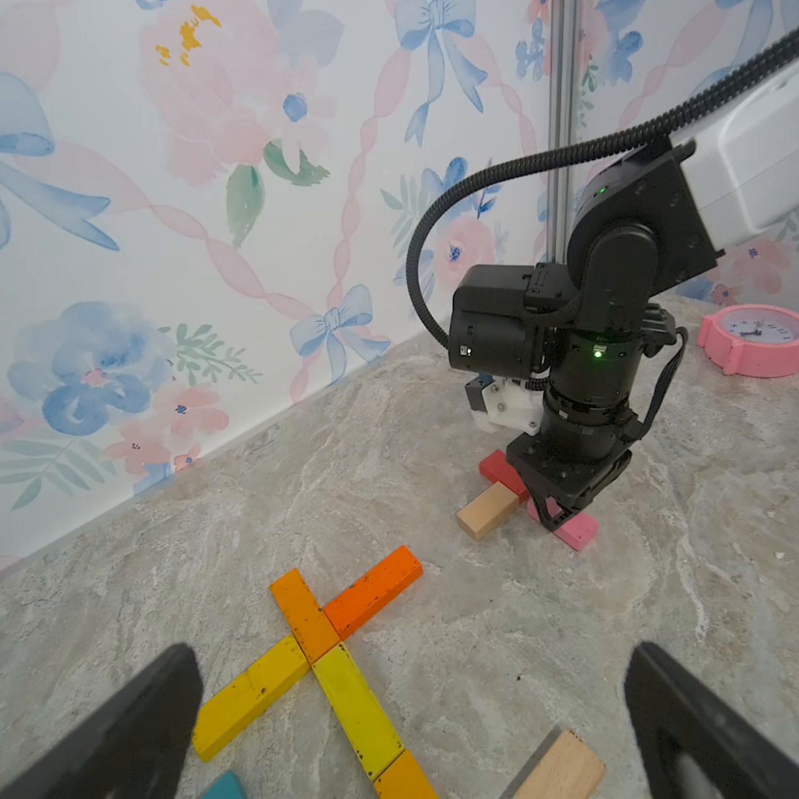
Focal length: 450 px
How do I reposition the tool tip sideways and up or down so it's aimed at the yellow block at pixel <369, 728> (m)? left by 0.033m; down by 0.241m
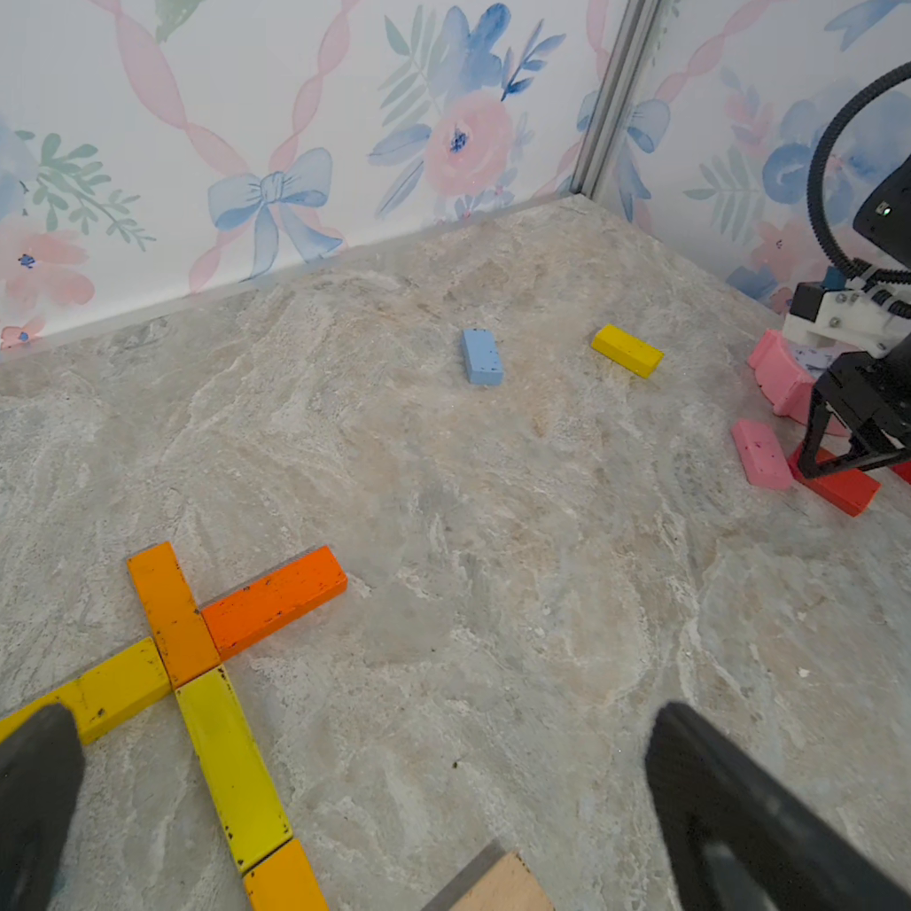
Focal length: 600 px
How do I reposition the tool tip sideways and up or down so it's aimed at the yellow block at pixel <241, 787> (m)? left by 0.064m; down by 0.215m
